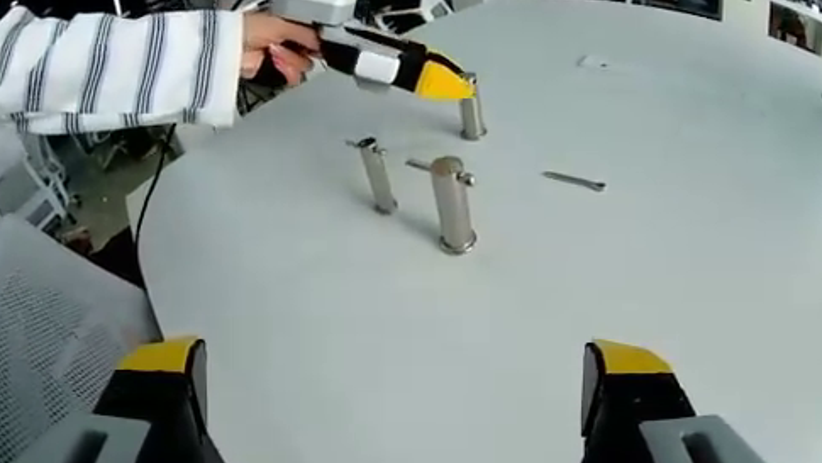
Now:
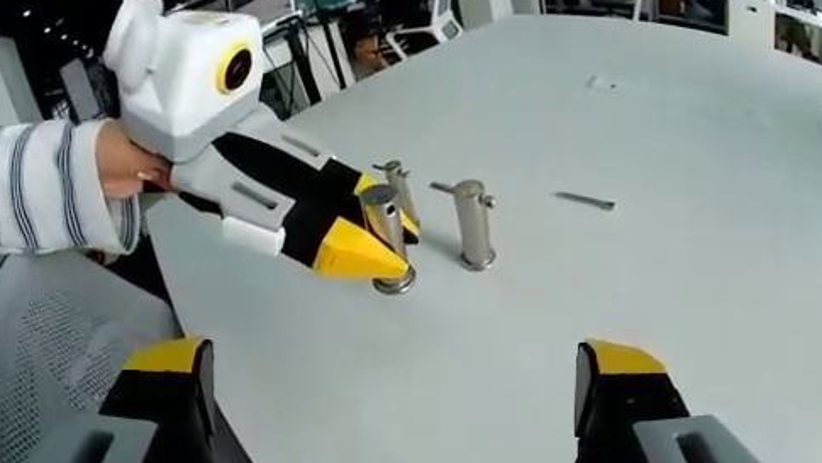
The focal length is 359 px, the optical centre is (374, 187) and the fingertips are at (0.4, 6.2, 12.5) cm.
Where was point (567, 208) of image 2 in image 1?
[555, 188]
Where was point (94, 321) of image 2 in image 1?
[72, 309]
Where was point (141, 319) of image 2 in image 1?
[120, 309]
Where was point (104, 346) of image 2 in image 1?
[84, 336]
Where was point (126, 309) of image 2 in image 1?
[104, 298]
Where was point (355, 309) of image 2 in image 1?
[331, 295]
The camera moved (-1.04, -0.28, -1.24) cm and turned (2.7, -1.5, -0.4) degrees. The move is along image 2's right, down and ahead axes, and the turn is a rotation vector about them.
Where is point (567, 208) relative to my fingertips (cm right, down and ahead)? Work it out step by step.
In image 1: (555, 188)
Lens distortion: too large to triangulate
Depth ≈ 26.5 cm
Right of the camera ≈ 15.8 cm
Down from the camera ≈ 1.7 cm
Offset = (right, down, depth) − fingertips = (15.8, 1.7, 26.5) − (0.4, 6.2, 12.5) = (15.4, -4.5, 14.0) cm
Would the fingertips close on that exact spot? no
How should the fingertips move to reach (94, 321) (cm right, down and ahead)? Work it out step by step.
In image 1: (72, 309)
Lens distortion: too large to triangulate
Depth ≈ 20.7 cm
Right of the camera ≈ -22.5 cm
Down from the camera ≈ 10.8 cm
Offset = (right, down, depth) − fingertips = (-22.5, 10.8, 20.7) − (0.4, 6.2, 12.5) = (-22.9, 4.6, 8.2) cm
Would the fingertips close on that exact spot? no
